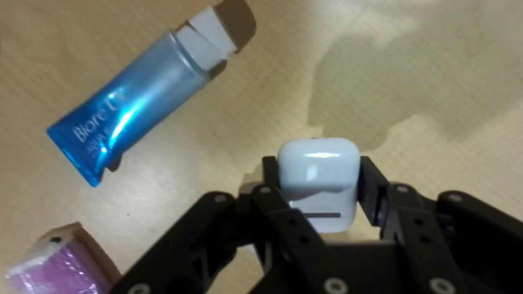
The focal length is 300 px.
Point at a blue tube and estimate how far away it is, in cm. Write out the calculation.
Location: (97, 132)
Edge pixels: (110, 82), (149, 129)
Size in pixels = √((149 − 110)² + (129 − 82)²) = 61 px
Physical size ≈ 4.0 cm
Depth = focal length × physical size / size in pixels = 300 × 4.0 / 61 = 19.7 cm
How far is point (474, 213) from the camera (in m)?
0.110
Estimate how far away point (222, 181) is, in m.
0.235
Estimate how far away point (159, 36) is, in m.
0.208
